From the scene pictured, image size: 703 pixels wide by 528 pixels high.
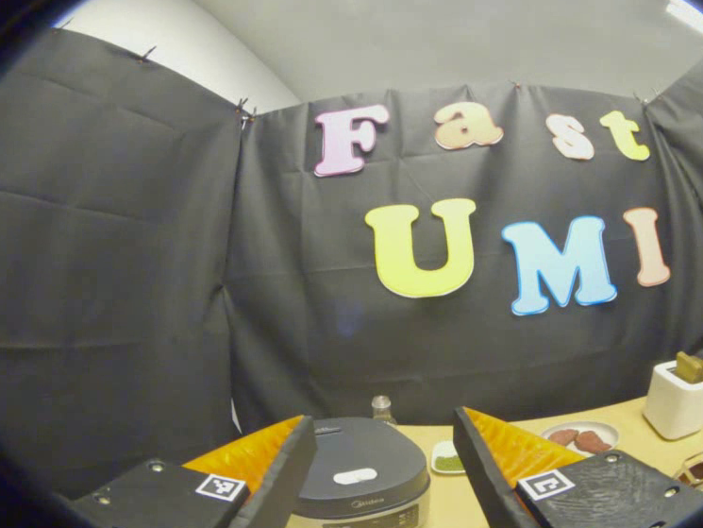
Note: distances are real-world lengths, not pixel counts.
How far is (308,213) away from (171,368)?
2.461 feet

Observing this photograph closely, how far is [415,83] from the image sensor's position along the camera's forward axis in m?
2.59

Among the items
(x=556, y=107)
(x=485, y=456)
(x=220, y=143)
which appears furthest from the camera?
(x=220, y=143)

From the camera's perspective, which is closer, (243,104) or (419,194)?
(419,194)

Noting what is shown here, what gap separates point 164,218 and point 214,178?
330 mm

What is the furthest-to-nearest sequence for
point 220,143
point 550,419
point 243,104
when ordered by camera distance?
point 243,104 > point 220,143 > point 550,419

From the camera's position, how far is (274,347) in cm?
96.4

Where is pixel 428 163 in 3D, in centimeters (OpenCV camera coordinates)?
(25.9, -39.2, 95.9)

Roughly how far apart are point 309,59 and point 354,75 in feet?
1.73

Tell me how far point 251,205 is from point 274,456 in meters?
1.14

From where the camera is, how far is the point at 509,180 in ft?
2.83

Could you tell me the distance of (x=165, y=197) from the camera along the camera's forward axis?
871 mm

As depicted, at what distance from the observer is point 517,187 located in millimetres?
849

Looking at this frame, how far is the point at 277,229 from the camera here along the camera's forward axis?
1063 mm

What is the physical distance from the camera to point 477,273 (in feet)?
2.75

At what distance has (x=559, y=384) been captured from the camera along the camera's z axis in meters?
0.69

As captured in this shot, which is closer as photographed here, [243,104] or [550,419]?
[550,419]

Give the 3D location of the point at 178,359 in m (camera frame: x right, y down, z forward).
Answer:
(-0.560, 0.339, 0.807)

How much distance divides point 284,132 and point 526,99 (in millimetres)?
1044

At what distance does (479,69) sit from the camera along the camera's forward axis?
84.18 inches

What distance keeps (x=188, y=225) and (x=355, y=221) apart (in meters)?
0.60

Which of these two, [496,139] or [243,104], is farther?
[243,104]

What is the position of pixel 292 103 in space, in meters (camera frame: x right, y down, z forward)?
(-0.717, -2.058, 2.945)
